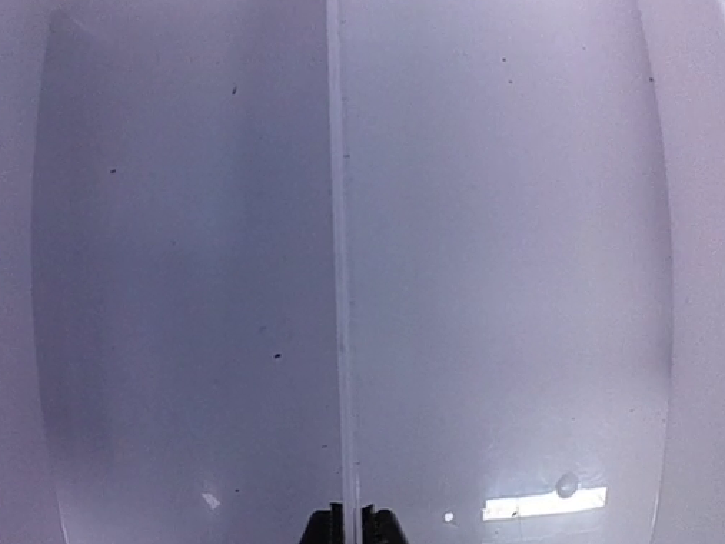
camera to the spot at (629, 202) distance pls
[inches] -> 4.2 inches.
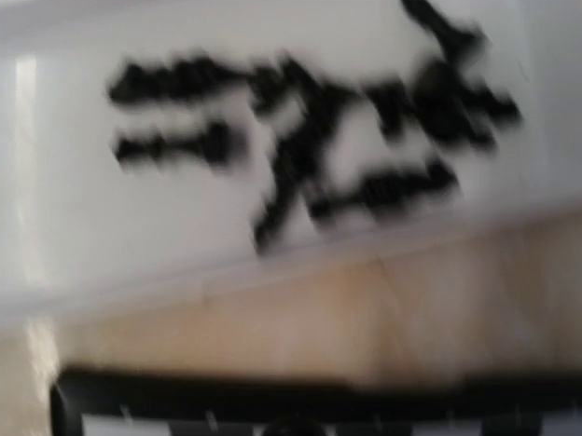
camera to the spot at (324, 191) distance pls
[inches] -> 6.9 inches.
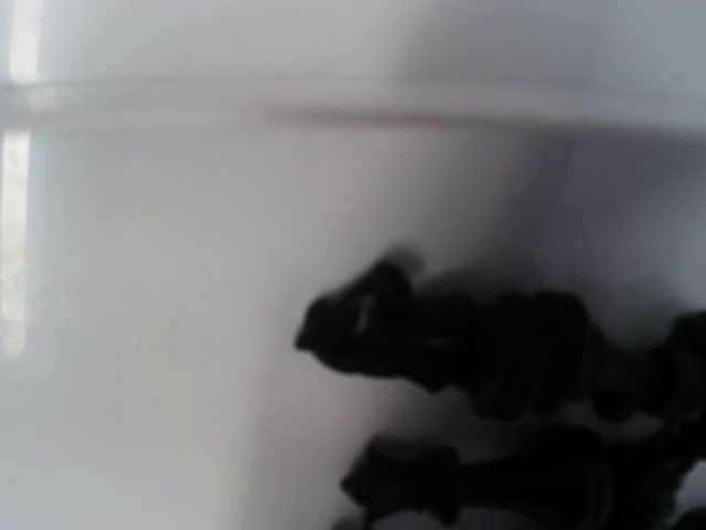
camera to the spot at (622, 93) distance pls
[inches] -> 2.8 inches.
